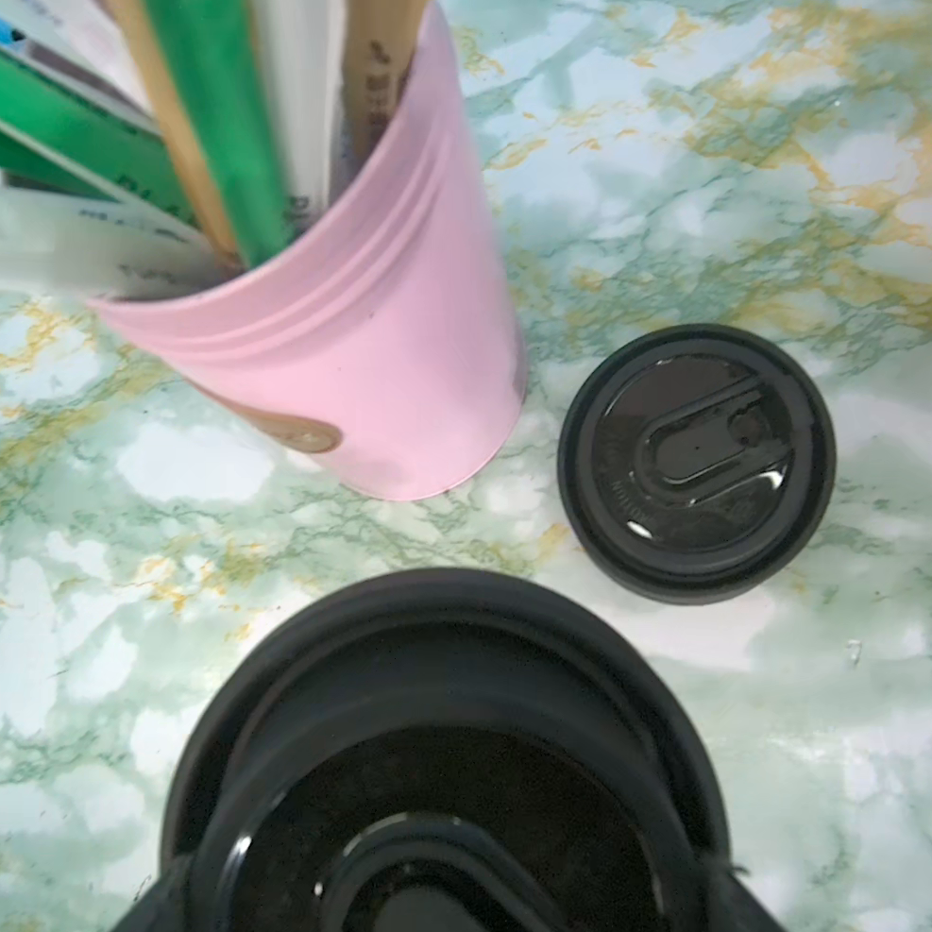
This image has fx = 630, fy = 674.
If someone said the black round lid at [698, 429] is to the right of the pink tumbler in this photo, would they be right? yes
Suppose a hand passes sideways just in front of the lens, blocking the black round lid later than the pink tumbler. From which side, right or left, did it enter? left
